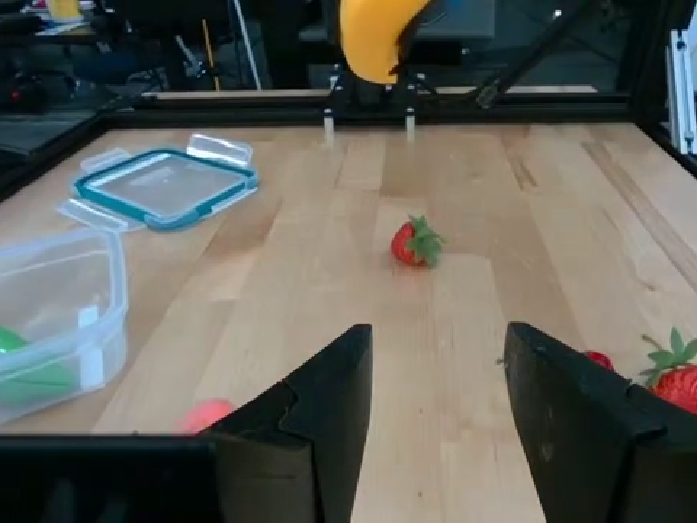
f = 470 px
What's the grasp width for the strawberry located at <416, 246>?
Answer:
37 millimeters.
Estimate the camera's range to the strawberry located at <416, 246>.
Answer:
355 millimeters.
